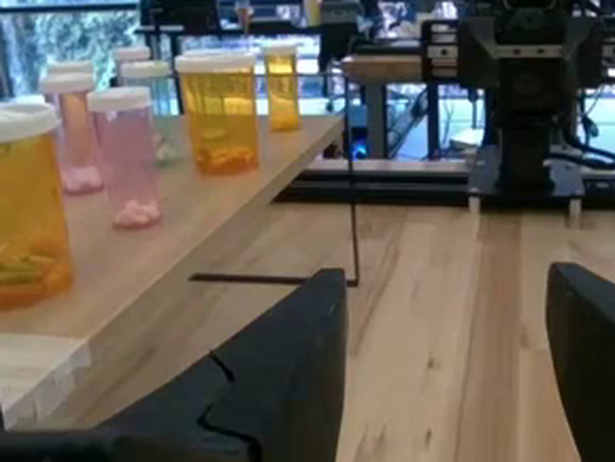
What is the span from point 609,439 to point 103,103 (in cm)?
29.6

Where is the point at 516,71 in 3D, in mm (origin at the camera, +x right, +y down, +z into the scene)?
(181, -138, 575)

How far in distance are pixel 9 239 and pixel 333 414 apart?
0.616 ft

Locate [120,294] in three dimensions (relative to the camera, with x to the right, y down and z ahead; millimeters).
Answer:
(-68, 23, 265)

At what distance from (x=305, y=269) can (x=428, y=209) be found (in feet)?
0.630

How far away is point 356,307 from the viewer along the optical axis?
55.9cm

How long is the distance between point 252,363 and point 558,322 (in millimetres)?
48

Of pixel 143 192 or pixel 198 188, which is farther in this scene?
pixel 198 188

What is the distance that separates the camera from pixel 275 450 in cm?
6.6

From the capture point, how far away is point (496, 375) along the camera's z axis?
1.478 feet

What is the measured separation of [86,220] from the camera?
0.347 meters

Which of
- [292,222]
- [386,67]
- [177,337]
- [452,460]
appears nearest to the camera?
[452,460]

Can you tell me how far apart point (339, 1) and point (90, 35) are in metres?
1.886

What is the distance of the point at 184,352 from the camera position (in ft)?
1.686

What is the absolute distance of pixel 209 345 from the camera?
52.0 centimetres

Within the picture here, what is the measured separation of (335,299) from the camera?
0.093m

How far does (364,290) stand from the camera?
0.587 metres

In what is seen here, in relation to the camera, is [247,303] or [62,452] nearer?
[62,452]

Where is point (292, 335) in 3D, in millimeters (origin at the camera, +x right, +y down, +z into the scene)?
(-1, 12, 81)

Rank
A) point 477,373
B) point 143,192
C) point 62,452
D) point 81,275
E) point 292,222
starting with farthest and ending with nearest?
point 292,222
point 477,373
point 143,192
point 81,275
point 62,452

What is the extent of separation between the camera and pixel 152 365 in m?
0.502

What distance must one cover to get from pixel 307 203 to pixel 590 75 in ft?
1.209

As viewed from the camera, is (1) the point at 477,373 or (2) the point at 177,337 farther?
(2) the point at 177,337
